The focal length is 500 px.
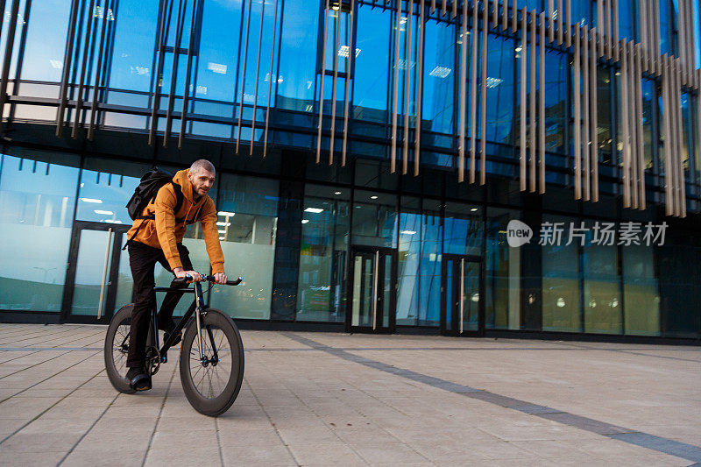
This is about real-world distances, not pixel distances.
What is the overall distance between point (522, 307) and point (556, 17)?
332 inches

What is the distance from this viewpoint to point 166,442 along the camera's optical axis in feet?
9.06

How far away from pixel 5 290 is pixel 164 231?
409 inches

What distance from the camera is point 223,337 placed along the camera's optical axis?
10.7ft

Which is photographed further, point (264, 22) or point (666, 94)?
point (666, 94)

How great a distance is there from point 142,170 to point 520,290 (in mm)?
11315

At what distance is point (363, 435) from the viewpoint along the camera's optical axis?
3.15 meters

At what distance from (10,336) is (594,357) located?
35.6 ft

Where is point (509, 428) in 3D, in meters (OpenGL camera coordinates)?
(1.14, -1.39, -3.54)

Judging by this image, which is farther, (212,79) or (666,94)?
(666,94)

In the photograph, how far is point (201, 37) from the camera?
11797mm

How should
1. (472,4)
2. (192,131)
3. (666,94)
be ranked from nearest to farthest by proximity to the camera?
(192,131) < (472,4) < (666,94)

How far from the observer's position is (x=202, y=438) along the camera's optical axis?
285 cm

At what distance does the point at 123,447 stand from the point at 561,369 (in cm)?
680

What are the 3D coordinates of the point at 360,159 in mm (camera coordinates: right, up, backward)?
(242, 1766, -11898)

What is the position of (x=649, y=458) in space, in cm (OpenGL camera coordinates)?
(177, -133, -294)

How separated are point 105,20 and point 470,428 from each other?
39.7ft

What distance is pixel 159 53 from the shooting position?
11500 millimetres

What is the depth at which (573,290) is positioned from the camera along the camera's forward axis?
15.7 m

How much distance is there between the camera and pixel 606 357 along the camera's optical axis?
10.1m

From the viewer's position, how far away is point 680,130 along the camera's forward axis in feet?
49.2

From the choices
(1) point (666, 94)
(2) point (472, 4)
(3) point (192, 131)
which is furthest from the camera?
(1) point (666, 94)
